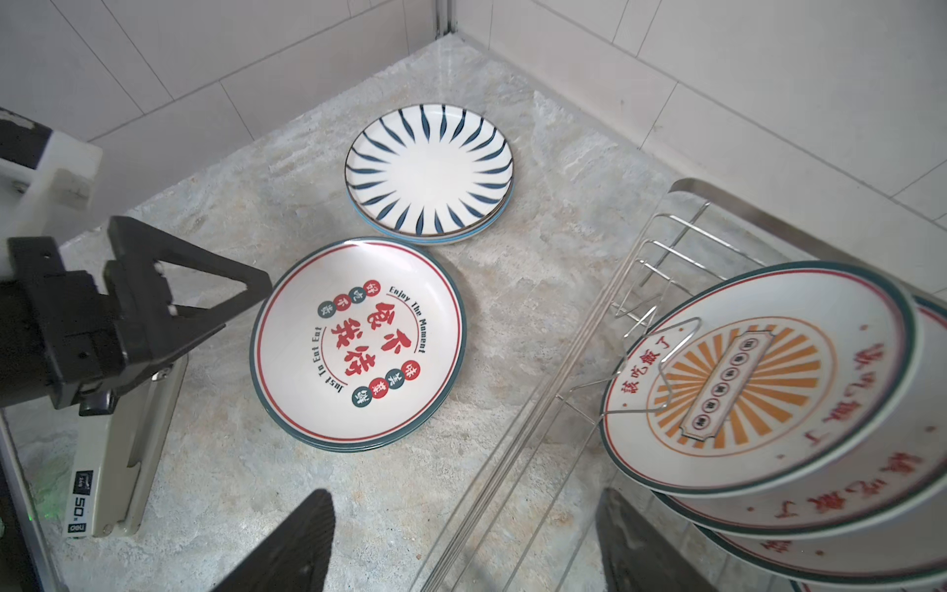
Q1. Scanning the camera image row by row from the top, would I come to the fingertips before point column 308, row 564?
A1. Yes.

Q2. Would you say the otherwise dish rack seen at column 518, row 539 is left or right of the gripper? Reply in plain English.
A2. Compared with the jaws, the otherwise dish rack seen at column 518, row 539 is off to the right.

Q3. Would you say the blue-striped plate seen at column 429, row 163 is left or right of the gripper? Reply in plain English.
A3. Compared with the jaws, the blue-striped plate seen at column 429, row 163 is off to the left.

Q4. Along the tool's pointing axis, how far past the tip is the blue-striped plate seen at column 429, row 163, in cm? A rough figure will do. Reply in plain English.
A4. Projected onto the approach axis, the distance from the fingertips to the blue-striped plate seen at column 429, row 163 comes to 39 cm.

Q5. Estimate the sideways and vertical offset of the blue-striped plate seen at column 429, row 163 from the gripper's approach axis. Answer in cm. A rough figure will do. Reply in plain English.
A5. To line the gripper up with the blue-striped plate seen at column 429, row 163 in its own frame, it should move 3 cm to the left and 6 cm up.

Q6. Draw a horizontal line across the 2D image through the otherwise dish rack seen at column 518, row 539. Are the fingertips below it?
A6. No.

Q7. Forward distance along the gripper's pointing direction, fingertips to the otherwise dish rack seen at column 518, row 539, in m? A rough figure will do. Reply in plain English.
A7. Looking down the gripper's axis, the fingertips are behind the otherwise dish rack seen at column 518, row 539 by 0.10 m.

